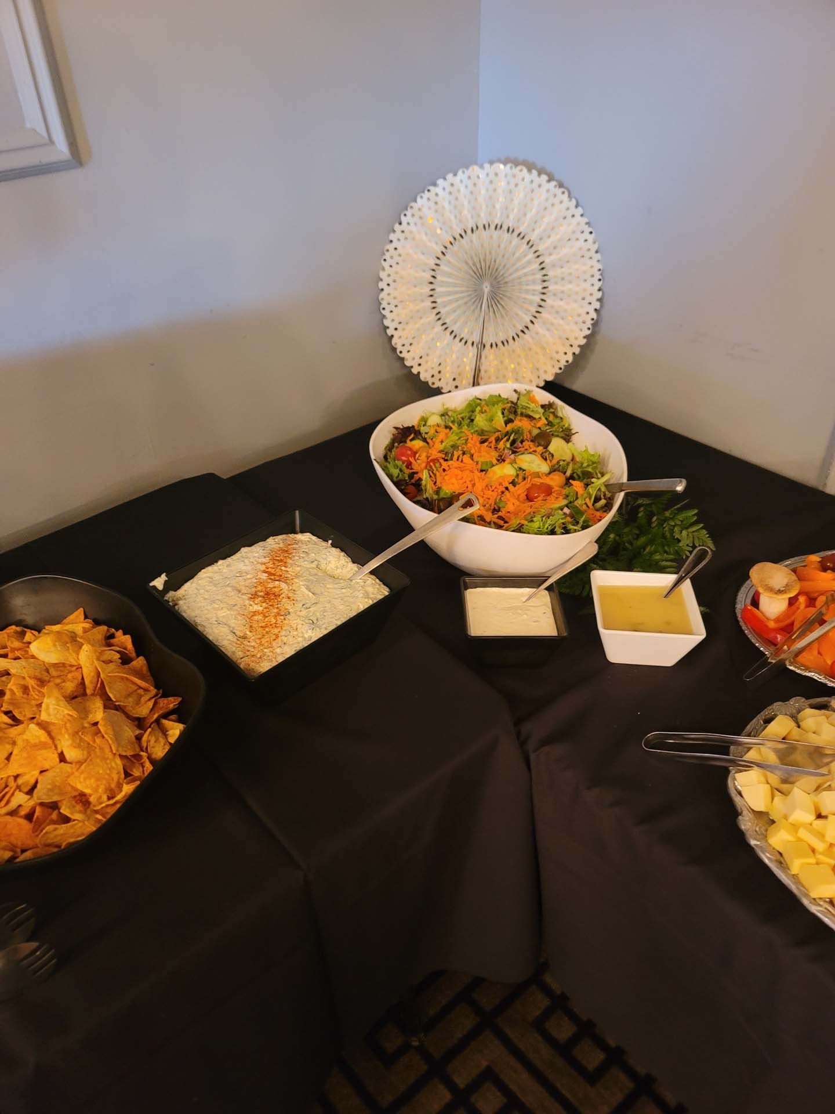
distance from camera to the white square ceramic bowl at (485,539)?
101.9 centimetres
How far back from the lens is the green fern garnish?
109.4 centimetres
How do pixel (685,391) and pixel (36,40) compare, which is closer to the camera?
Pixel (36,40)
